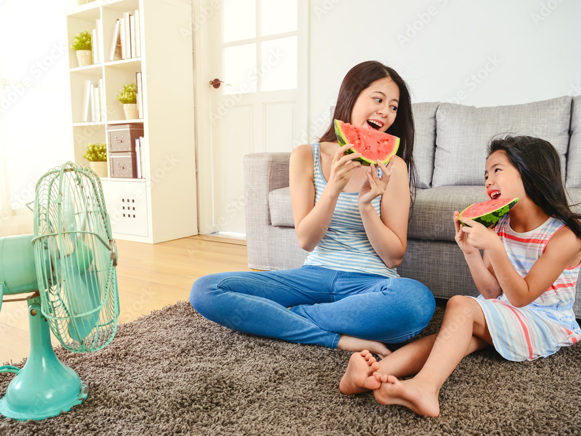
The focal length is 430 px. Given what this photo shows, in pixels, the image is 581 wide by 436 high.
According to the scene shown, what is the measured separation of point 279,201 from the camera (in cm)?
231

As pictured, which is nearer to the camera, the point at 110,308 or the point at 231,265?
the point at 110,308

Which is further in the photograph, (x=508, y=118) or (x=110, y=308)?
(x=508, y=118)

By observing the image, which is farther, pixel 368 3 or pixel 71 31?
pixel 71 31

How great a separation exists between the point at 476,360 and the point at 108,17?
3.69m

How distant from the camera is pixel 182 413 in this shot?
105cm

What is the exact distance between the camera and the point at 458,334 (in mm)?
1181

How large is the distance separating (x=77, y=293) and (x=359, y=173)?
1056 millimetres

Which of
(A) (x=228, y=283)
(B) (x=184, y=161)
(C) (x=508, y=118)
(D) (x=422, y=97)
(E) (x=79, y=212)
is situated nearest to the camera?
(E) (x=79, y=212)

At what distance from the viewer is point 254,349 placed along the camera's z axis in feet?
4.66

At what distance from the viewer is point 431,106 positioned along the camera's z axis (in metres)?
2.66

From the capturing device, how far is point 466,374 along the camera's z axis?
1.25m

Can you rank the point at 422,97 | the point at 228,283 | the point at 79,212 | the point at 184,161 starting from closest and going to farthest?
the point at 79,212
the point at 228,283
the point at 422,97
the point at 184,161

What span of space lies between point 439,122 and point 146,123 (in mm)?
2160

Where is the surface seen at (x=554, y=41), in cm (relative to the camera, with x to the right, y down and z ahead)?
(158, -106, 261)

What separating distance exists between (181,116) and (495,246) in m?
3.04

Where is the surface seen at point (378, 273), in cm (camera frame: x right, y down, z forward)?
(30, 19, 149)

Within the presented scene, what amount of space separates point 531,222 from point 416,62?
1.98m

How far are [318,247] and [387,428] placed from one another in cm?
74

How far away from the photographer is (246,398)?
1117 millimetres

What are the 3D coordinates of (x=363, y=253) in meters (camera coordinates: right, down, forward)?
(0.26, 0.13, 1.53)

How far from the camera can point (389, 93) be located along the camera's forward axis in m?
1.50

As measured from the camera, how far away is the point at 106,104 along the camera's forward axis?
3583 mm
